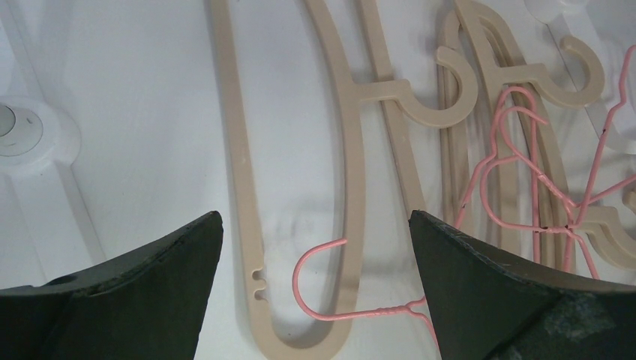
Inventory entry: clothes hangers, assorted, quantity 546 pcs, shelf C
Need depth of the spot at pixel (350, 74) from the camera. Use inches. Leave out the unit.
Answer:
12.2
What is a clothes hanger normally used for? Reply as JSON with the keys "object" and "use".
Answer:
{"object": "clothes hanger", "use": "hanging up clothes"}
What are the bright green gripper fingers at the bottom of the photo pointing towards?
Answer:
The gripper fingers at the bottom are black, not bright green.
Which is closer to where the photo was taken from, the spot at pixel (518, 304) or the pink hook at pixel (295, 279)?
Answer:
spot at pixel (518, 304)
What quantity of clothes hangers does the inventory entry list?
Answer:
546 pcs
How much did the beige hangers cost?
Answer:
Can't tell from the photo.
